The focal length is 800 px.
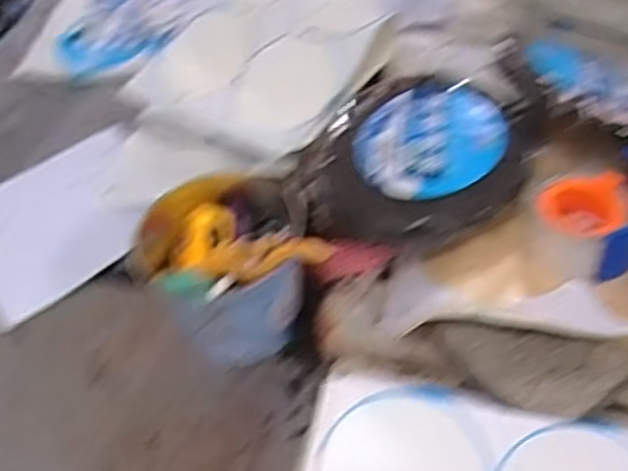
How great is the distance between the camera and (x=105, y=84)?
3.664ft

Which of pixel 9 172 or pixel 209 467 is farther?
pixel 9 172

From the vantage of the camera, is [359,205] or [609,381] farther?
[359,205]

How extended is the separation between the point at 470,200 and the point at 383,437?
0.22 meters

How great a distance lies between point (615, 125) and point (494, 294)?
0.637ft

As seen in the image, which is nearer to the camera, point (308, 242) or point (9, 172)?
point (308, 242)

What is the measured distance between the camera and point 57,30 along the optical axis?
119.8cm

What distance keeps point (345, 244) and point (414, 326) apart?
0.13 m

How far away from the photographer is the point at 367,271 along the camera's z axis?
783mm

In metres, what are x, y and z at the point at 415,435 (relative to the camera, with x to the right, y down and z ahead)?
(0.083, 0.162, 0.636)

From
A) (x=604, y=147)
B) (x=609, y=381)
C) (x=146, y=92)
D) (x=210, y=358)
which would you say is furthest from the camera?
(x=146, y=92)

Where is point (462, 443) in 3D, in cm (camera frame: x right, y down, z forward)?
(11.9, 16.5, 62.3)

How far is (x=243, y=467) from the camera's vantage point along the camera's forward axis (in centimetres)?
72.4

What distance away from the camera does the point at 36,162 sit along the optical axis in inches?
41.00

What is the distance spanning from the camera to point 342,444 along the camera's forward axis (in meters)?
0.64

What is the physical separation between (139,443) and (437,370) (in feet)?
0.94

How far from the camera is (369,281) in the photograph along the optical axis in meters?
0.77

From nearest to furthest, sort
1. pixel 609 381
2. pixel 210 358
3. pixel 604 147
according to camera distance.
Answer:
pixel 609 381 → pixel 604 147 → pixel 210 358

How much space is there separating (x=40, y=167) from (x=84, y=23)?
0.26 metres

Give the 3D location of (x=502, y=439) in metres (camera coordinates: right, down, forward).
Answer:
(0.151, 0.163, 0.623)

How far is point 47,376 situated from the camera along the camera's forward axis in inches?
32.23

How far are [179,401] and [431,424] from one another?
26.7cm

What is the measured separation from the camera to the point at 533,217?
2.281ft
